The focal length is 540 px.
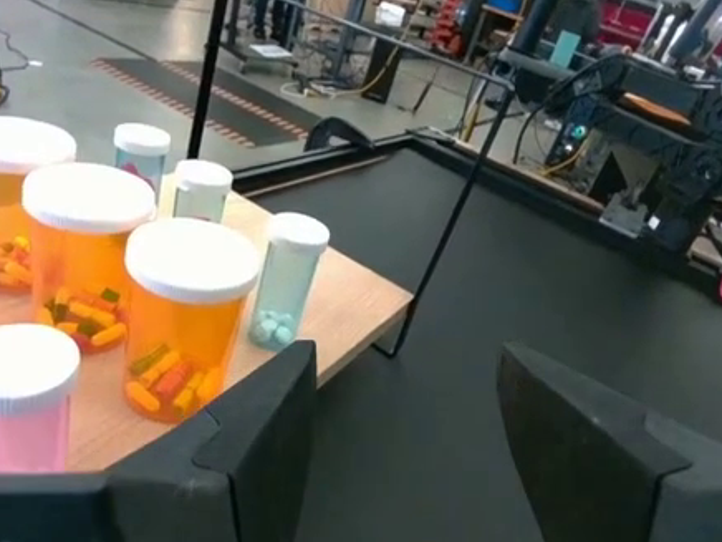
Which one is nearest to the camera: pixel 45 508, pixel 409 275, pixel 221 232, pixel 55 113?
pixel 45 508

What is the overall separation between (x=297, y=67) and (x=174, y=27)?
92.2 centimetres

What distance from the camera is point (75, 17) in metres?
3.387

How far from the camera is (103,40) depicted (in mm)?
3220

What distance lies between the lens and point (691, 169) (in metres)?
0.634

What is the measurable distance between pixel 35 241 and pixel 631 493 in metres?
0.212

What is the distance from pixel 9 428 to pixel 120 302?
0.281 feet

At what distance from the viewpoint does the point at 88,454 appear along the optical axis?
0.563ft

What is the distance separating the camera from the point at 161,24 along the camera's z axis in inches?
146.98

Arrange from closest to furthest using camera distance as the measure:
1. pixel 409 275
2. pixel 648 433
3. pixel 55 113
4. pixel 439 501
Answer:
pixel 648 433
pixel 439 501
pixel 409 275
pixel 55 113

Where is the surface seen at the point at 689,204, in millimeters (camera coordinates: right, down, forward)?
(392, -79, 636)

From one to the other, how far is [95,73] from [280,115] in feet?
3.219

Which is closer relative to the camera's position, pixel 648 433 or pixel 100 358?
pixel 648 433

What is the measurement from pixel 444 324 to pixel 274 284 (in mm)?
162

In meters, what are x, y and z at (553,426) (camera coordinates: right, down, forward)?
(0.029, 0.024, 0.081)

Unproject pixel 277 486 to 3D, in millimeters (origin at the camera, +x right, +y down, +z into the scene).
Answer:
(-12, 30, 75)

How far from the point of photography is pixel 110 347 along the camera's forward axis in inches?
8.52

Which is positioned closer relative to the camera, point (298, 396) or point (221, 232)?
point (298, 396)

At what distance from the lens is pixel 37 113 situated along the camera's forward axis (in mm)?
2265

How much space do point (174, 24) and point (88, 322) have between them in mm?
4200

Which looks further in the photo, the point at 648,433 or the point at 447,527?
the point at 447,527

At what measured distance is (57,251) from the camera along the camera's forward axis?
20.0cm

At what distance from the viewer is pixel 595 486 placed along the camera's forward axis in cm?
7.0
